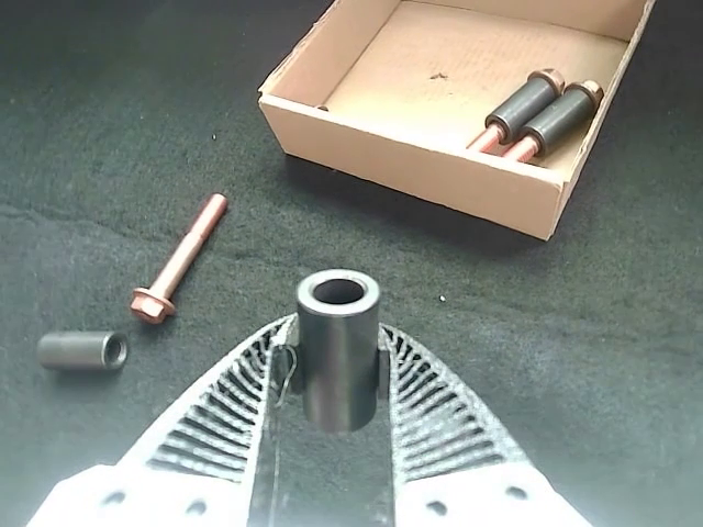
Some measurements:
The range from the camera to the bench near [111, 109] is 35.5 centimeters.
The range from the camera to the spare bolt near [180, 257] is 25.5 centimeters.
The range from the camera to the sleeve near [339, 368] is 11.4 centimeters.
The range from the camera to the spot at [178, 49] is 37.7 centimeters.
